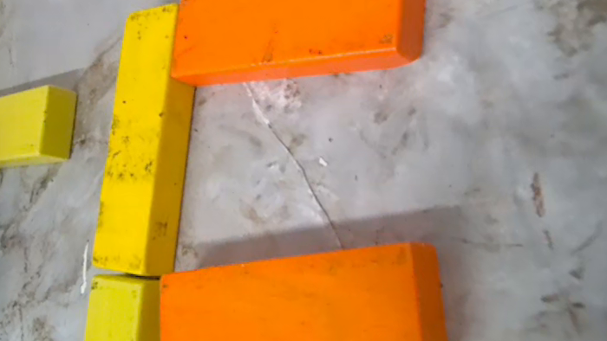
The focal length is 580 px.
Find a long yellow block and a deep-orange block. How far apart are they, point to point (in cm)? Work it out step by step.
Long yellow block: pixel (140, 199), depth ≈ 19.9 cm
Deep-orange block: pixel (342, 314), depth ≈ 14.4 cm
Offset in the image plane ≈ 6.8 cm
Depth offset = 19.9 - 14.4 = 5.5 cm
Distance = sqrt(offset in the image plane^2 + depth offset^2) = sqrt(6.8^2 + 5.5^2) = 8.7 cm
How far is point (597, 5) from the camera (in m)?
0.137
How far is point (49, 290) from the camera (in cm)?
24.6
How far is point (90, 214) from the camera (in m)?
0.239
